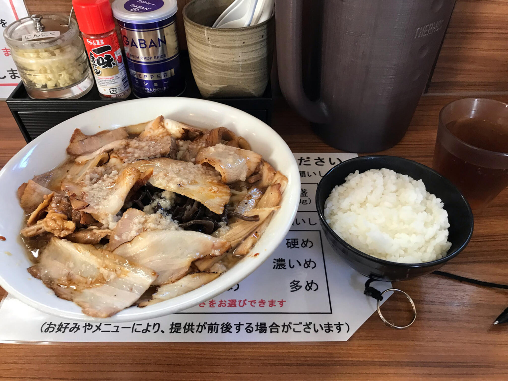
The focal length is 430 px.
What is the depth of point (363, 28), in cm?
33.7
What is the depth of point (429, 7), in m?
0.325
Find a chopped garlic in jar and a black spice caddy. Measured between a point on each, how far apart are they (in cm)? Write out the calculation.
Chopped garlic in jar: at (51, 65), depth ≈ 38.6 cm
Black spice caddy: at (71, 108), depth ≈ 41.0 cm
Difference across the image ≈ 3.5 cm
Depth difference = 41.0 - 38.6 = 2.4 cm
Total distance = sqrt(difference across the image^2 + depth difference^2) = sqrt(3.5^2 + 2.4^2) = 4.2 cm
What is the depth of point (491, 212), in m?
0.389
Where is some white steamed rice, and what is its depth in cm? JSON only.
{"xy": [388, 217], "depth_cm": 33.3}
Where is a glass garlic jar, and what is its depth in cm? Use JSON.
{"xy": [49, 56], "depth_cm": 38.1}
